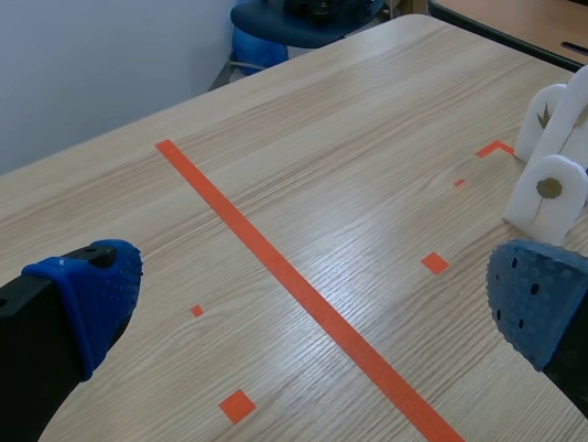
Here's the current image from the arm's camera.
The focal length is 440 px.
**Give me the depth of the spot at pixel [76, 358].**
Roughly 9.3 cm.

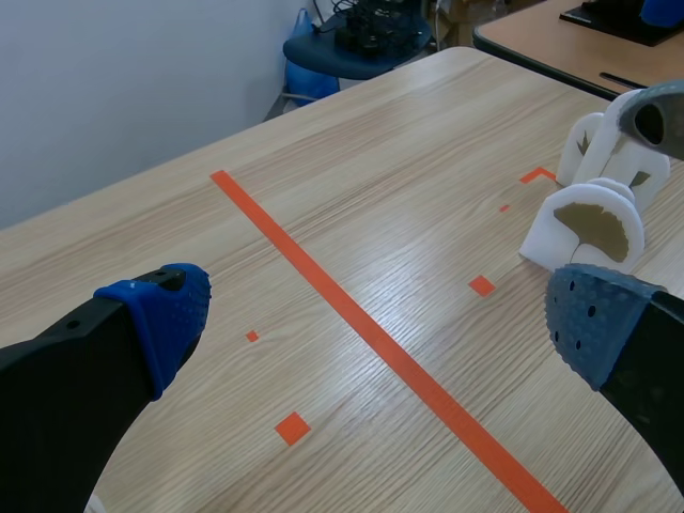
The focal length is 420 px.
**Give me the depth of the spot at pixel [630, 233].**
Roughly 34.4 cm.

